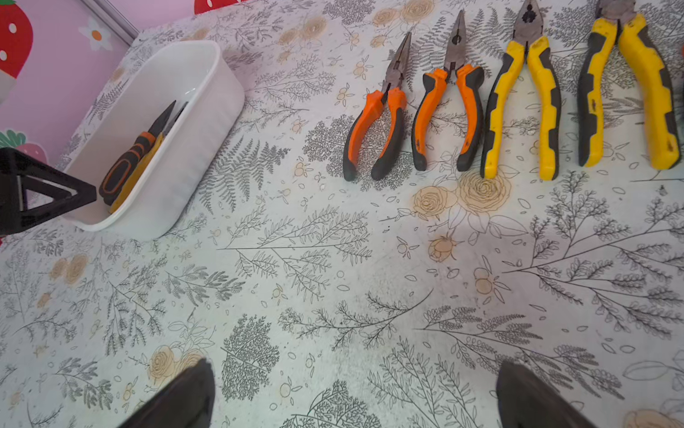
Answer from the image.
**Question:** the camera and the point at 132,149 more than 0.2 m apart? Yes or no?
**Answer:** yes

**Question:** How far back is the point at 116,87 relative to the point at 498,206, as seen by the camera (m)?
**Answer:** 0.392

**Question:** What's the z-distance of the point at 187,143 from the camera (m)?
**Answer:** 0.349

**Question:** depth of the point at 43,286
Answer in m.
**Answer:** 0.422

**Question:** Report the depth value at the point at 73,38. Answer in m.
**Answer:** 0.619

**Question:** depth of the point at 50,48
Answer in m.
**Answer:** 0.593

